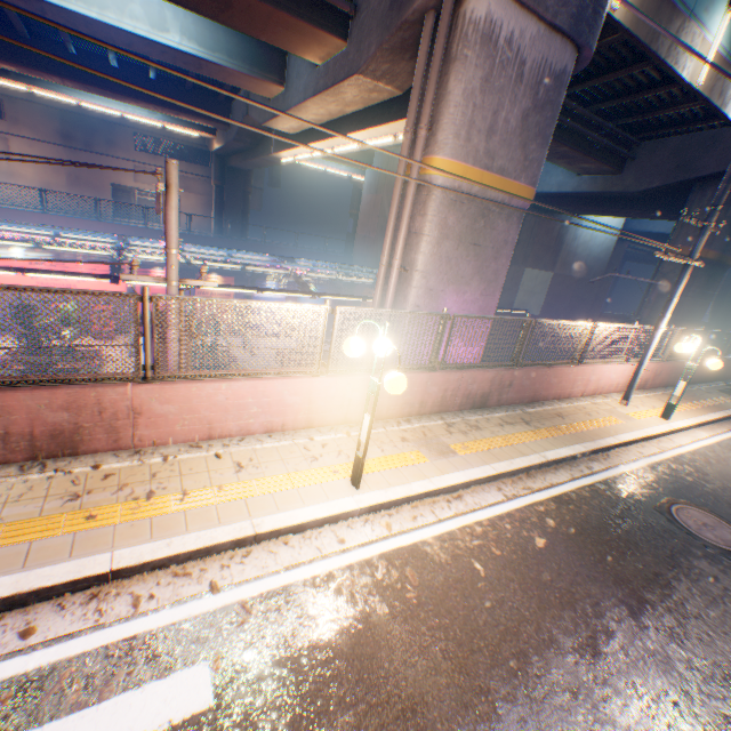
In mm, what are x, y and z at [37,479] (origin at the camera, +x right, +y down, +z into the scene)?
(-3952, 1368, 4398)

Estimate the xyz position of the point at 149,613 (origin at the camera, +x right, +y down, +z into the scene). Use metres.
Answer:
(-2.03, 2.32, 3.42)

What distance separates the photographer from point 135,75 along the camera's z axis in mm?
19766

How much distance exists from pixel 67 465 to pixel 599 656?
21.4ft

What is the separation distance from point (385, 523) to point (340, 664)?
1.83 metres

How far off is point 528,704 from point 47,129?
50.0m

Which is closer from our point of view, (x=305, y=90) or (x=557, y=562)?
(x=557, y=562)

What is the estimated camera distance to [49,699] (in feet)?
9.00

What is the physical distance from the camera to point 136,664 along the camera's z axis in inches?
120

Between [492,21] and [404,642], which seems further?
[492,21]

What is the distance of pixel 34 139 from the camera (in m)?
33.6

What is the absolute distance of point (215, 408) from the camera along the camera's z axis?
549cm

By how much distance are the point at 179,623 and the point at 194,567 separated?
22.7 inches

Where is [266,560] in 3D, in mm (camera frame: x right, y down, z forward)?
(-1121, 2210, 4148)

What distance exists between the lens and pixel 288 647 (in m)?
3.37

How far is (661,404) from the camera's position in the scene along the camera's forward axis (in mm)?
11516

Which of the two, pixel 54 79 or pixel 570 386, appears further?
pixel 54 79

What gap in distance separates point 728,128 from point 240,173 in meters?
31.9

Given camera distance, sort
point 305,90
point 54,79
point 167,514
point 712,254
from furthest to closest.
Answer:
1. point 54,79
2. point 712,254
3. point 305,90
4. point 167,514

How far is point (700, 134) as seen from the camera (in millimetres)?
14102

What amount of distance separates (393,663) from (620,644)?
8.49ft

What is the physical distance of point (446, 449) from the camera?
670 cm

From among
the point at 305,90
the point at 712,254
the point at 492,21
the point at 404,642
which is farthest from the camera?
the point at 712,254
